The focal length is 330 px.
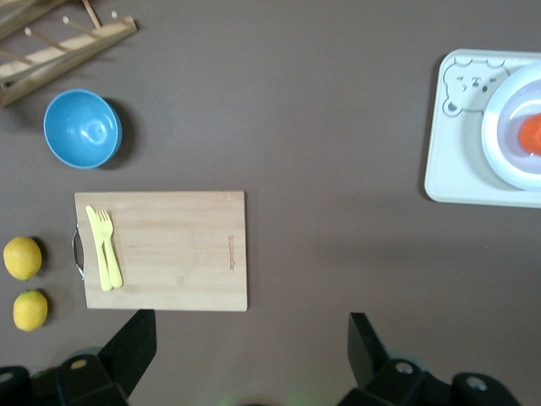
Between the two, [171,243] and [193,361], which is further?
[193,361]

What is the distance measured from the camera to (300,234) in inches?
24.98

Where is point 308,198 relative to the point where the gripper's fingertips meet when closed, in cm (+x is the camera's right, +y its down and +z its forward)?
(7.8, -7.8, 45.9)

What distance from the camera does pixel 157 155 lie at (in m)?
0.62

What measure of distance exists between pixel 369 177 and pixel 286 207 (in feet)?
0.55

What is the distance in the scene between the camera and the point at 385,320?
0.65 m

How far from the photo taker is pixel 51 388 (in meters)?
0.10

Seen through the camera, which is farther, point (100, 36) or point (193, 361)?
point (193, 361)

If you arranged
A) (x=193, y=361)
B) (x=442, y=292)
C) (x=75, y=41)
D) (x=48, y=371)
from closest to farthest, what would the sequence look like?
(x=48, y=371), (x=75, y=41), (x=442, y=292), (x=193, y=361)

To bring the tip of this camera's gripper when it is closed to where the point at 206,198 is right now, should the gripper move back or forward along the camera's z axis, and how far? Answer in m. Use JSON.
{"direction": "forward", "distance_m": 0.452}

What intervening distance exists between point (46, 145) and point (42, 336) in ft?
1.32

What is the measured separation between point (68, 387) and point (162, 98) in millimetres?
590

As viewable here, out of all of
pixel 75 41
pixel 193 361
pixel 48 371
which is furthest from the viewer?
pixel 193 361

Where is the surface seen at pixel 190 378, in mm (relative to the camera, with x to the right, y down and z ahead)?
(-176, 366, 692)

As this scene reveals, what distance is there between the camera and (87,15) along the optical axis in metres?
0.59

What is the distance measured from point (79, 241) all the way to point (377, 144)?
610mm

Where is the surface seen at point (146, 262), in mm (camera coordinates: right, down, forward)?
(-249, 110, 642)

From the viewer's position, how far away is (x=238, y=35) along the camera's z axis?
583 millimetres

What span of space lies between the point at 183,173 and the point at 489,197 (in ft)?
1.88

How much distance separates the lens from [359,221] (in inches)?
24.64

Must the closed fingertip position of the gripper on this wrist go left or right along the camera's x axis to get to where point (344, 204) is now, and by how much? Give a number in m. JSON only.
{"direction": "right", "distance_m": 0.145}

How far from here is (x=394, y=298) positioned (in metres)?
0.65

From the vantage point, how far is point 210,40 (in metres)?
0.59

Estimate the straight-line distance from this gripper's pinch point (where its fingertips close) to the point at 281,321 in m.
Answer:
0.53

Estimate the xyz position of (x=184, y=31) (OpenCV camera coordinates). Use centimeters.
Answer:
(-15.9, -31.5, 58.5)

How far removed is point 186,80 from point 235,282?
0.39 metres

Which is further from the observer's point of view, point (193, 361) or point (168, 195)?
point (193, 361)
